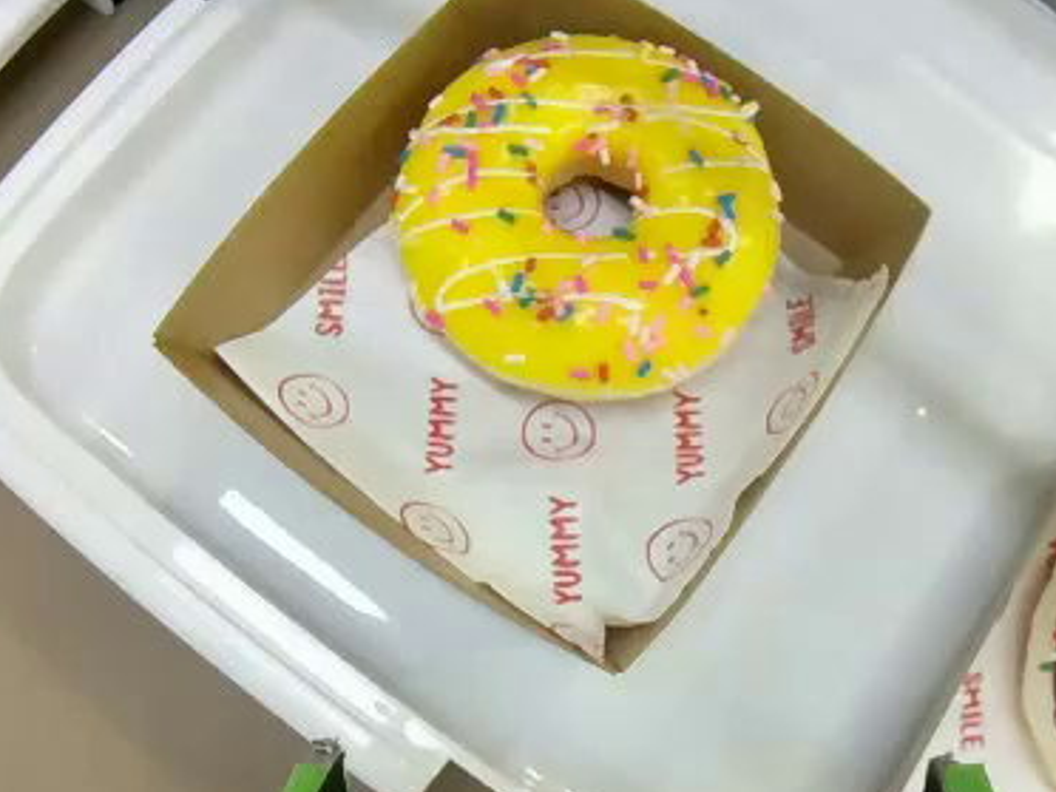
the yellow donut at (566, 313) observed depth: 0.223 metres
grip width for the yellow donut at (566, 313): 0.091 metres
